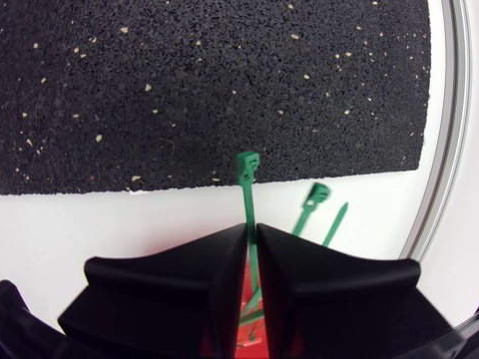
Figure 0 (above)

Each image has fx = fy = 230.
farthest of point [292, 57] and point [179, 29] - point [292, 57]
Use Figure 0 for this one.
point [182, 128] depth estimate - 14.1 cm
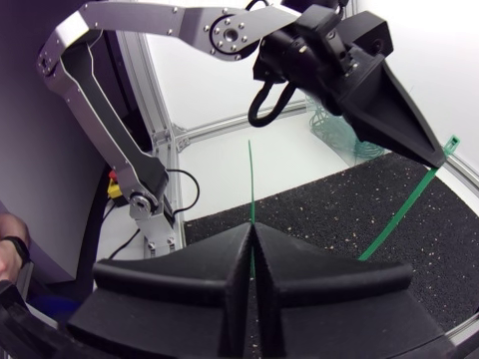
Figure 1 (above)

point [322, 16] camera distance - 9.3 cm
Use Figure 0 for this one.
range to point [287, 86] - 14.8 cm
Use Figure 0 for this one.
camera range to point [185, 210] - 17.6 cm
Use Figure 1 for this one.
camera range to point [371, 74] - 11.7 cm
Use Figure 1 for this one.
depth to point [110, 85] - 219.8 cm
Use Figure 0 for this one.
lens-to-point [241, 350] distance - 26.3 cm
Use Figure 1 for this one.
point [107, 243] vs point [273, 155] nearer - point [107, 243]
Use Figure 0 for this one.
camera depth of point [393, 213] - 26.3 cm
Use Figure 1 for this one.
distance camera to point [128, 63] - 52.1 cm
